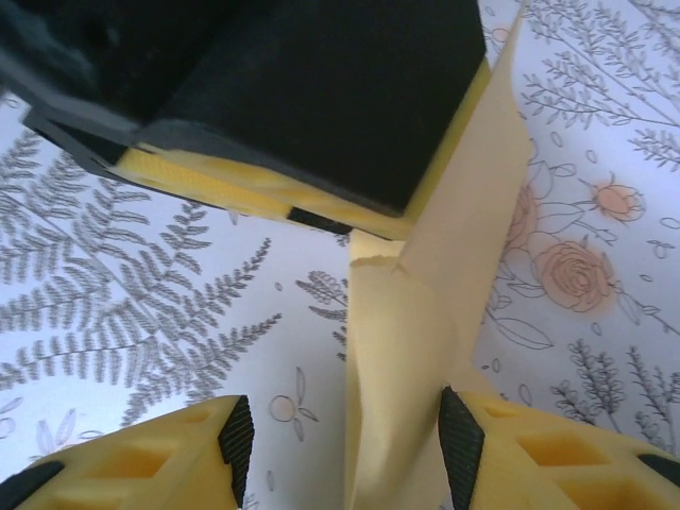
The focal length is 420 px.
please estimate depth for the spot at [502, 258]
Answer:
Roughly 15.5 cm.
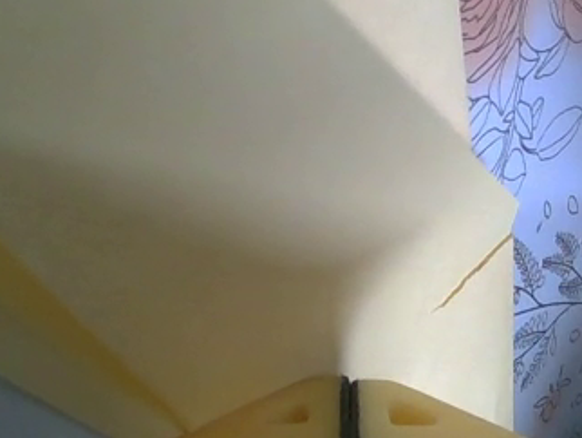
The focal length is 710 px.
please estimate depth for the spot at [125, 189]
Answer:
Roughly 6.3 cm.
